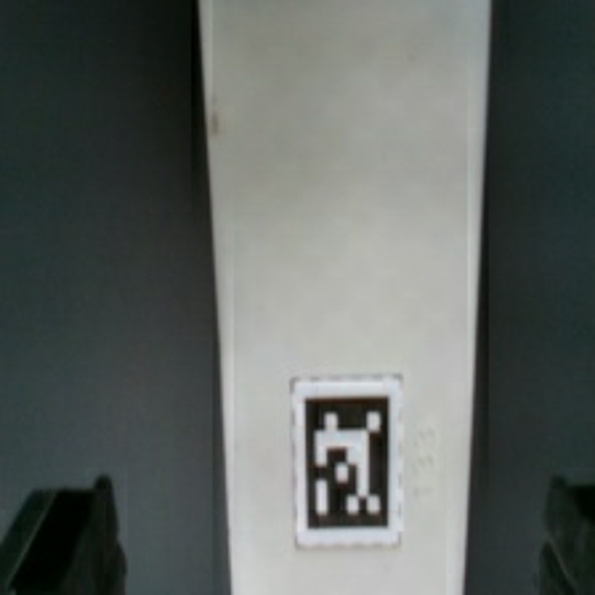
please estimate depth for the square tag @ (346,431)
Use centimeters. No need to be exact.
10 cm.
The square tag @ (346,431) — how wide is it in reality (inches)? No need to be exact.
1 in.
